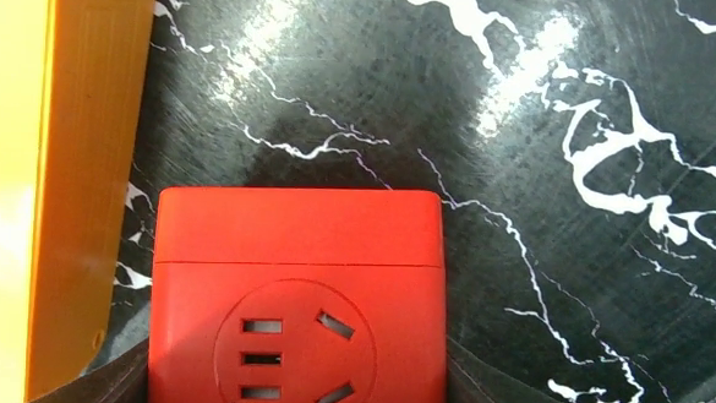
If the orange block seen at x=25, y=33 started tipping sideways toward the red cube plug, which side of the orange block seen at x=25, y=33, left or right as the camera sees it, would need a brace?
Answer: right
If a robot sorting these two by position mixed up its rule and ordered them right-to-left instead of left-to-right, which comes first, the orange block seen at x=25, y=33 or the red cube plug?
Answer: the red cube plug
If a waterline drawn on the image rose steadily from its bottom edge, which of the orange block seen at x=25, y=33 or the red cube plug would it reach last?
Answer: the orange block
